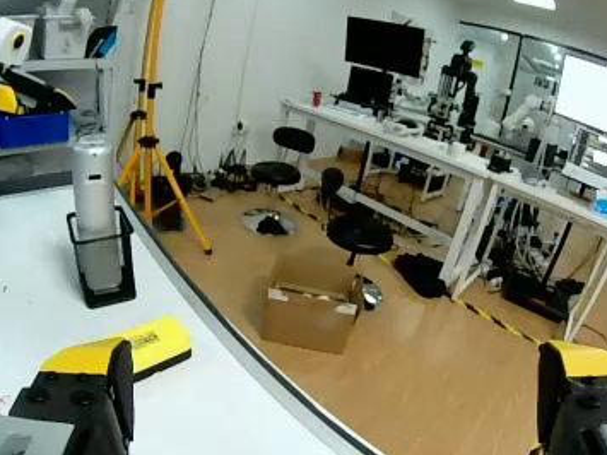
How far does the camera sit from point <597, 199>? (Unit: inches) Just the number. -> 49.9
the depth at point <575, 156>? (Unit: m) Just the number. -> 1.547
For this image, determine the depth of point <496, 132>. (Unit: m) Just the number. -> 2.865
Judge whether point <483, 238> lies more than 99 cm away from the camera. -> Yes.
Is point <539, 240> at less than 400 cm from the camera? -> Yes.
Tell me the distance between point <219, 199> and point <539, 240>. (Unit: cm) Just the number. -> 248.5
